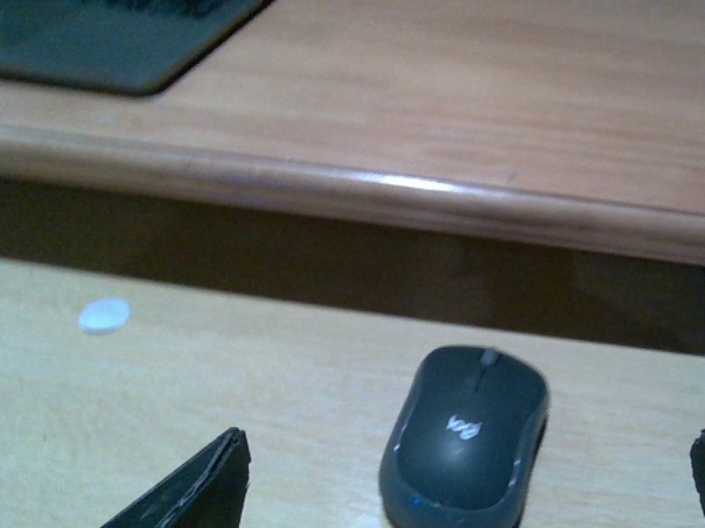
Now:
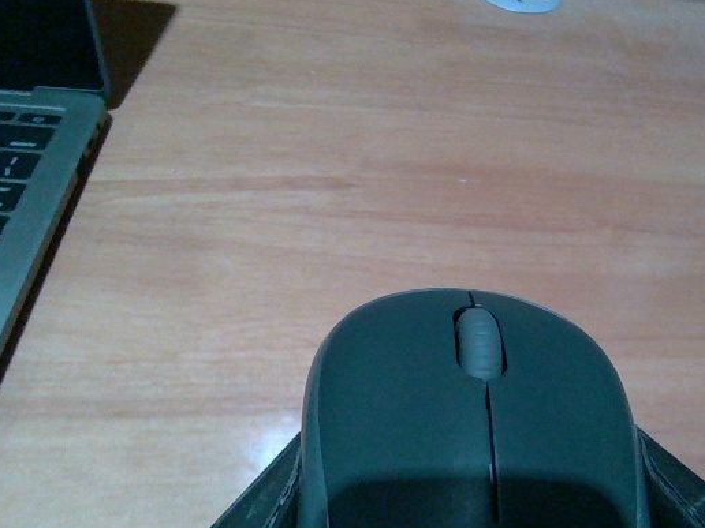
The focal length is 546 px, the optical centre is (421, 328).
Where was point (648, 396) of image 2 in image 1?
[603, 129]
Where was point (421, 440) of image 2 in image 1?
moved
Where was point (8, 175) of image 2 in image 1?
[215, 2]
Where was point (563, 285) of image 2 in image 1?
[558, 85]
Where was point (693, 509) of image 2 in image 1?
on the gripper
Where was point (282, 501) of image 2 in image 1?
on the gripper
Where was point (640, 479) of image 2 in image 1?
on the gripper
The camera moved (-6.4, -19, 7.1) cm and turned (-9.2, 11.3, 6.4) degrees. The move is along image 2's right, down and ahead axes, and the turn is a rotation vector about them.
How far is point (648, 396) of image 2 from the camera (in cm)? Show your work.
In image 1: (603, 129)
Lens distortion: small
Without the rotation = (603, 129) rotated by (9.2, -11.3, -6.4) degrees = (470, 19)
Parallax in y = 19 − 396 = -377 px
Pixels from centre = 19 − 328 = -309 px
Depth = (focal length × move down − pixels from centre × move ahead) ÷ parallax = (546 × (-19) − (-309) × 7.1) ÷ (-377) = (-10374 − (-2193.9)) ÷ (-377) = -8180.1 ÷ (-377) = 21.7 cm
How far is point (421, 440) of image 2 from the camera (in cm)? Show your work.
In image 1: it moved, so can't triangulate
Depth ≈ 7.7 cm
